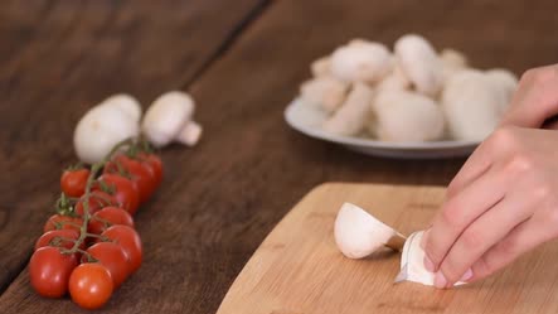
Q1. Camera-wise, the cherry tomato near 51,271 or the white plate, which is closer? Reply in plain English.
A1. Depth-wise, of the cherry tomato near 51,271 and the white plate, the nearer is the cherry tomato.

Q2. Before I do anything, I need to know how wide the bunch of cherry tomatoes on vine is. Reply in plain English.
A2. To fit around the bunch of cherry tomatoes on vine, the fingers should spread 0.07 m.

Q3. How far is the cherry tomato near 51,271 located from the pile of mushrooms near 406,92? Reply in plain English.
A3. In the real scene, the cherry tomato near 51,271 and the pile of mushrooms near 406,92 are separated by 0.36 m, point to point.

Q4. narrower than 0.031 m, the white mushroom near 474,105? Reply YES or NO.
A4. NO

Q5. Ignore everything else; how wide is the cherry tomato near 51,271? Reply in plain English.
A5. To grasp the cherry tomato near 51,271, the gripper must open about 0.03 m.

Q6. Tell me the actual length of the pile of mushrooms near 406,92. Reply in plain English.
A6. The real-world length of the pile of mushrooms near 406,92 comes to approximately 0.17 m.

